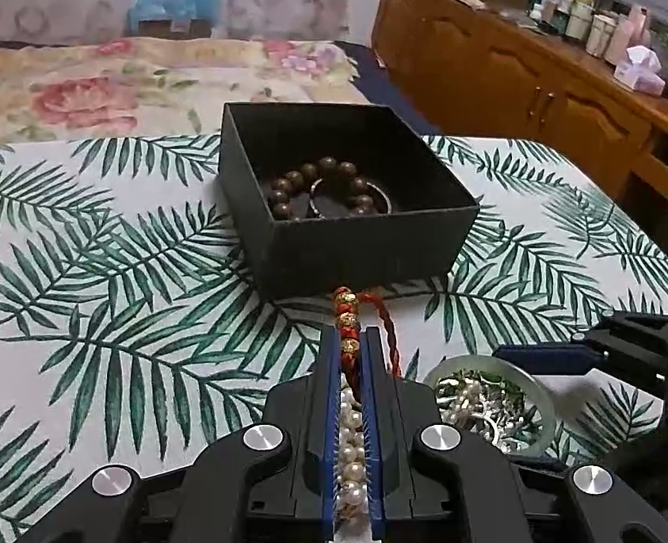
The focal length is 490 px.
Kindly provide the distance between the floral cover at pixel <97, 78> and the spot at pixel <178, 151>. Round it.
93 cm
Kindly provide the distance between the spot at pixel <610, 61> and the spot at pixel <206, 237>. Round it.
162 cm
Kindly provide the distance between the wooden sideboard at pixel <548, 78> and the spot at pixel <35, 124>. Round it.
144 cm
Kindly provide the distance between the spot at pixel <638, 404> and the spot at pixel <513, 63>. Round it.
151 cm
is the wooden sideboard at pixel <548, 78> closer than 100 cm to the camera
no
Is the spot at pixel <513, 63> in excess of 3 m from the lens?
no
